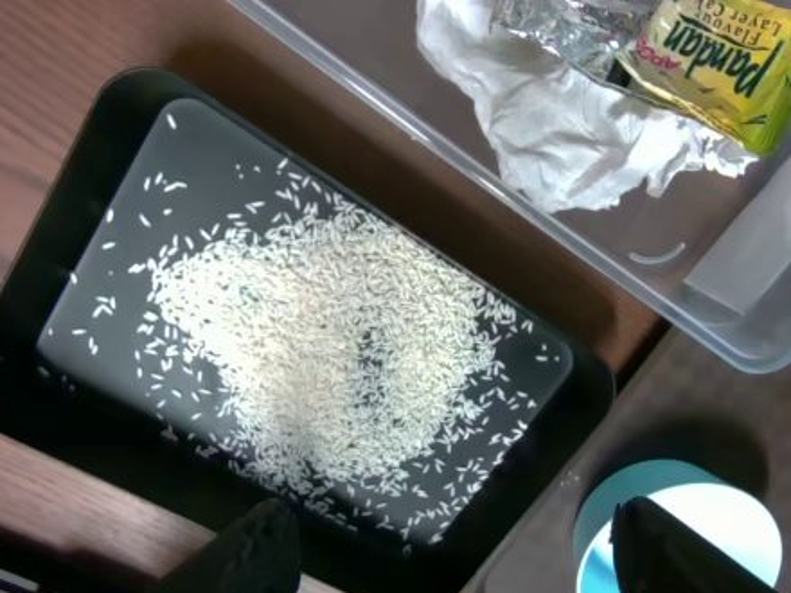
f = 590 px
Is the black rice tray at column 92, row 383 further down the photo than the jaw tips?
No.

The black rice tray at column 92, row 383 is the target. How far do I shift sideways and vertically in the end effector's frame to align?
189 millimeters to the left / 91 millimeters down.

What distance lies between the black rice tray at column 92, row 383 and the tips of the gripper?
About 283 millimeters.

